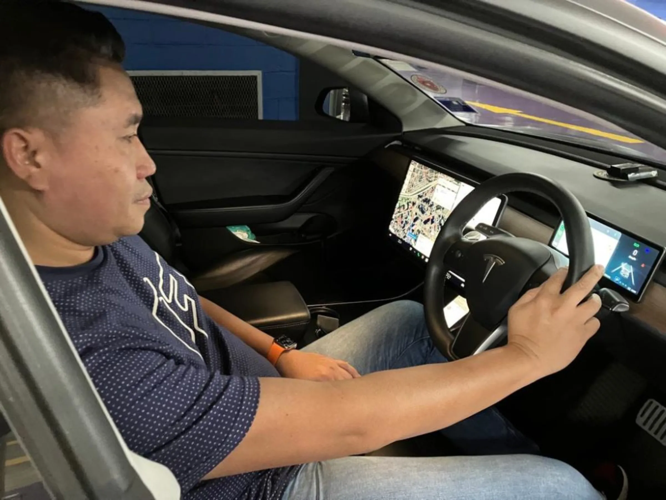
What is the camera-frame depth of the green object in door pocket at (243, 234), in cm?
218.7
